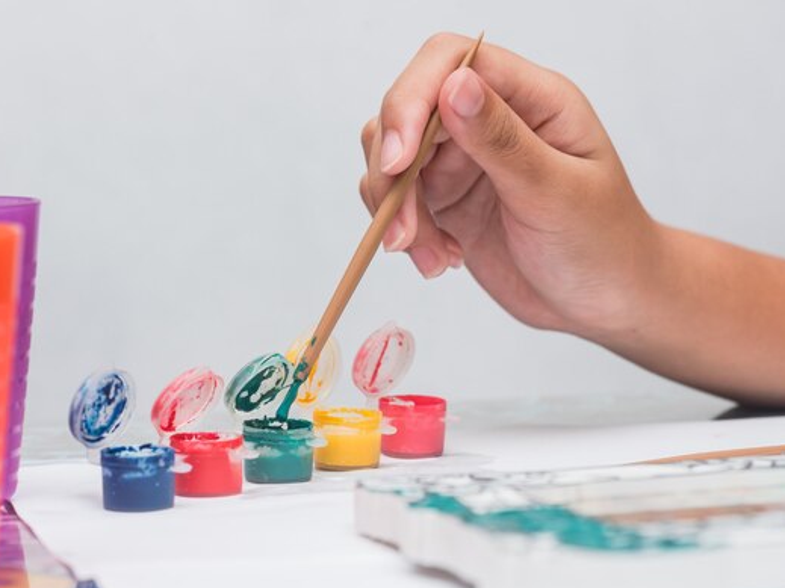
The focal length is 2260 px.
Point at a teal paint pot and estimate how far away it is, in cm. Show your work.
Pixel: (279, 449)
Edge pixels: (247, 449), (322, 443)
Apparent span = √((322 - 247)² + (449 - 443)²) = 75 px
True span ≈ 2.7 cm
Distance = focal length × true span / apparent span = 2260 × 2.7 / 75 = 81.4 cm
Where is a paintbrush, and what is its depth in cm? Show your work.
Pixel: (365, 250)
Edge pixels: (280, 416), (483, 32)
Apparent span = √((483 - 280)² + (416 - 32)²) = 434 px
True span ≈ 16.4 cm
Distance = focal length × true span / apparent span = 2260 × 16.4 / 434 = 85.4 cm
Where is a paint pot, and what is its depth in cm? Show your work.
Pixel: (400, 410)
Edge pixels: (372, 333), (425, 457)
Apparent span = √((425 - 372)² + (457 - 333)²) = 135 px
True span ≈ 5.1 cm
Distance = focal length × true span / apparent span = 2260 × 5.1 / 135 = 85.4 cm
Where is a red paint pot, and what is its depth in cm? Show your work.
Pixel: (207, 463)
Edge pixels: (170, 445), (241, 476)
Apparent span = √((241 - 170)² + (476 - 445)²) = 77 px
True span ≈ 2.7 cm
Distance = focal length × true span / apparent span = 2260 × 2.7 / 77 = 79.2 cm
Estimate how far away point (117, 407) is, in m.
0.789
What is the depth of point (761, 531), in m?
0.619
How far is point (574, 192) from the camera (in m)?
0.928
